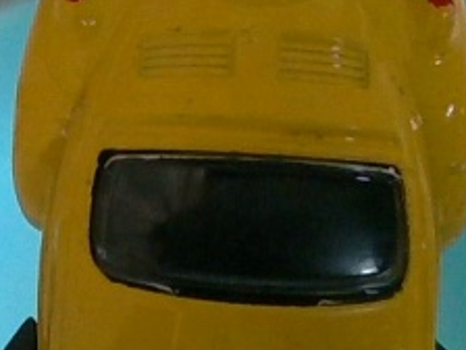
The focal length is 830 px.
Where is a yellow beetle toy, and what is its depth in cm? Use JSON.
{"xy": [238, 269], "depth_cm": 6.9}
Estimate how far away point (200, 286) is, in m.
0.070
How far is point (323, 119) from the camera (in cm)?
7.0
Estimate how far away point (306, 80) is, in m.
0.072
